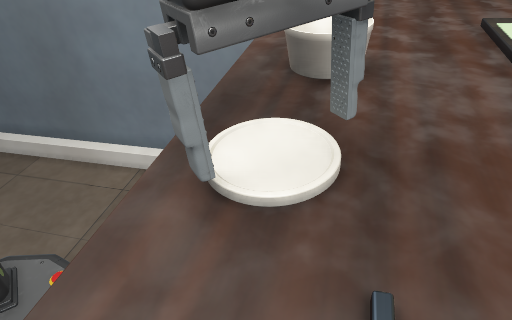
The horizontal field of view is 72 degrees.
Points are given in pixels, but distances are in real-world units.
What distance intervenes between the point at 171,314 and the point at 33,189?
1.782m

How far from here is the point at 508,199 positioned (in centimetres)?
22.5

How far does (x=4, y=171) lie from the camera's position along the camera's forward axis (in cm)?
178.7

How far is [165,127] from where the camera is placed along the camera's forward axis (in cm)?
172.5

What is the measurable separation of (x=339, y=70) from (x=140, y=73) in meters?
1.479

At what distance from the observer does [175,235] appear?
8.55 inches

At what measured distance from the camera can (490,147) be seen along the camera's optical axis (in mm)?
271

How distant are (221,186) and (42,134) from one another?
6.901 ft

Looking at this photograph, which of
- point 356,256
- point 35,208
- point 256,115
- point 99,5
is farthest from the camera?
point 35,208

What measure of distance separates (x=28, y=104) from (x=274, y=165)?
2042 millimetres

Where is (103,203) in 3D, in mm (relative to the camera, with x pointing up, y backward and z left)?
(-189, -1542, 662)

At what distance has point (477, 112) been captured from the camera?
12.39 inches

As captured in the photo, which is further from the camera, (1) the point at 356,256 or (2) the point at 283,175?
(2) the point at 283,175

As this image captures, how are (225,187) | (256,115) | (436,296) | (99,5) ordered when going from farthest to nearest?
1. (99,5)
2. (256,115)
3. (225,187)
4. (436,296)

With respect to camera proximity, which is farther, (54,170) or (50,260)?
(54,170)

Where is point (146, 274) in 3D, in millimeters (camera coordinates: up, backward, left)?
(-63, -195, 60)

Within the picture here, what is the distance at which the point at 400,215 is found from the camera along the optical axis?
0.720 ft

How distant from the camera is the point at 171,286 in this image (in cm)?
18.8

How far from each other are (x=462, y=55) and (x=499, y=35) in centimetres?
6.3

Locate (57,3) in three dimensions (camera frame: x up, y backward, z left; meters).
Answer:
(0.654, -1.484, 0.830)

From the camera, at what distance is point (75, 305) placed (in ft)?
0.597

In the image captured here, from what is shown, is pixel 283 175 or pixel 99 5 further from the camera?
pixel 99 5

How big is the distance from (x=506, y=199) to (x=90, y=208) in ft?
5.151
